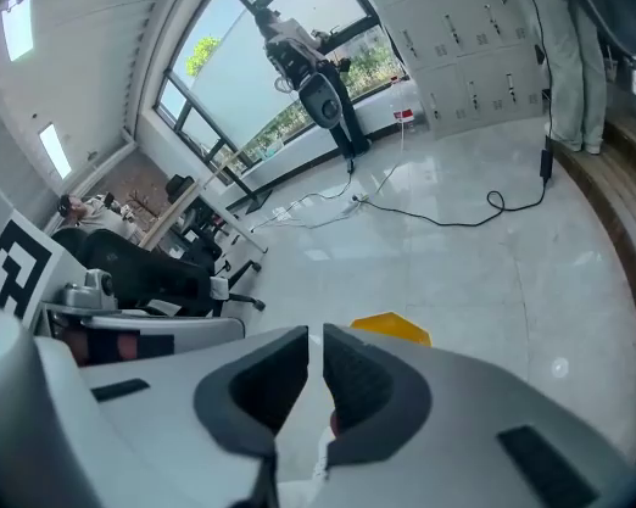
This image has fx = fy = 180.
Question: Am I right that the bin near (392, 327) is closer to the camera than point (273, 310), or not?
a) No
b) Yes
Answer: b) Yes

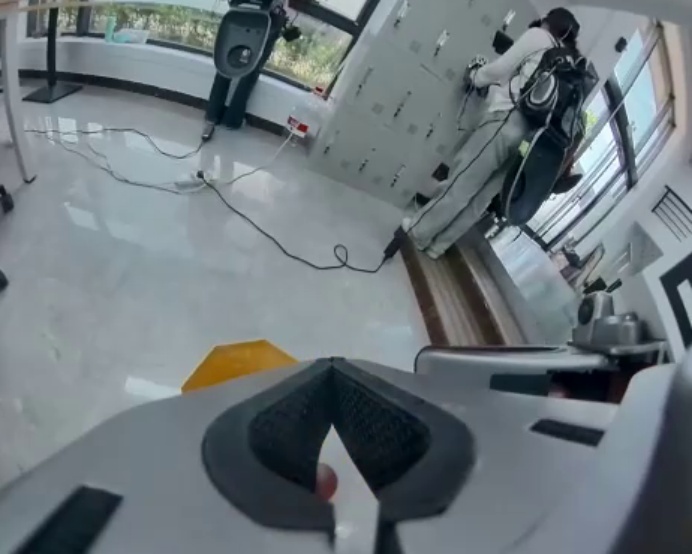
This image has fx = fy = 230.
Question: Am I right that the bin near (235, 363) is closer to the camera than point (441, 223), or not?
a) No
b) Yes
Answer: b) Yes

